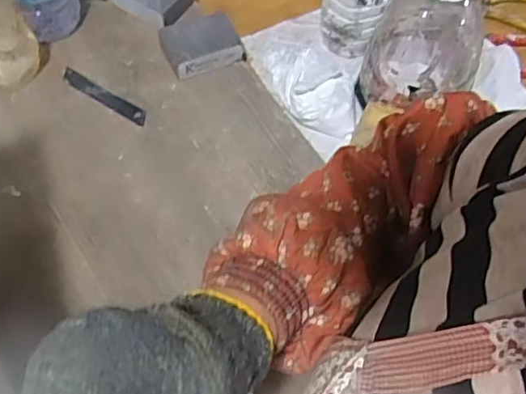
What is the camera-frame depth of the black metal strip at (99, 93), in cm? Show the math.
Edges: (63, 73), (145, 120)
Actual size across the line of sight ≈ 8.9 cm
Size in the image = √((145 - 63)² + (120 - 73)²) = 95 px
Focal length ≈ 590 px
Distance = focal length × actual size / size in the image = 590 × 8.9 / 95 = 55.3 cm
